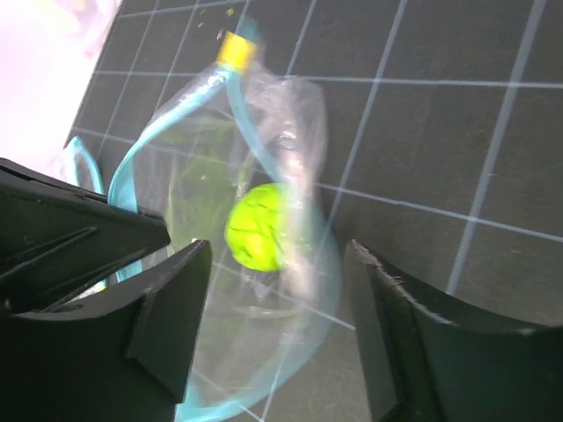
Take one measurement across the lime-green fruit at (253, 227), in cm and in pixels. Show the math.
Physical size ≈ 6.5 cm
Edge pixels: (251, 268), (256, 188)
Apparent size = √((256 - 251)² + (268 - 188)²) = 80 px
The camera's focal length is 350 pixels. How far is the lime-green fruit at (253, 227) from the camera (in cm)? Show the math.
Depth = focal length · physical size / apparent size = 350 · 6.5 / 80 = 28.4 cm
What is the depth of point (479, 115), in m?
0.264
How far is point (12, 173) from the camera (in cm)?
14.5
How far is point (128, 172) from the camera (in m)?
0.167
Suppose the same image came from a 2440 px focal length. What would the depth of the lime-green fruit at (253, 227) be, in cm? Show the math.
Depth = focal length · physical size / apparent size = 2440 · 6.5 / 80 = 198.2 cm
